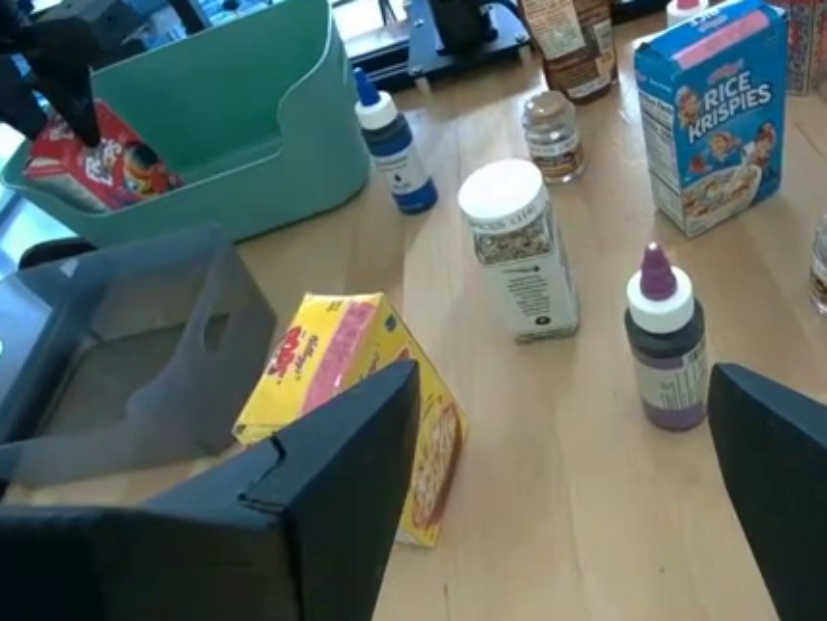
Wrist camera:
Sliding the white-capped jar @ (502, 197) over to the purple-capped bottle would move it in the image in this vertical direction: down.
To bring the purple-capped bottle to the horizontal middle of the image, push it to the left.
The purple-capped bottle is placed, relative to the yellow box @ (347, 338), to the right in this shot.
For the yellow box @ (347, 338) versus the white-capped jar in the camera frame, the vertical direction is down.
